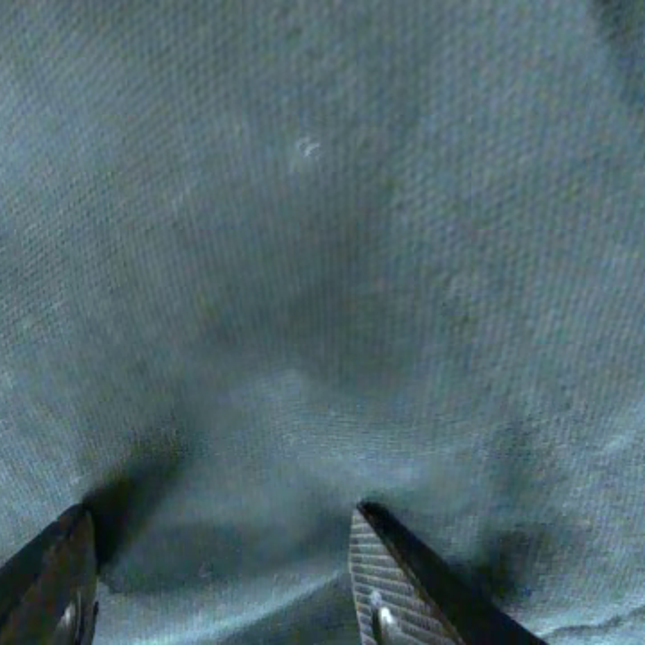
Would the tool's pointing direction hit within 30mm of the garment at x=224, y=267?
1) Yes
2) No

2

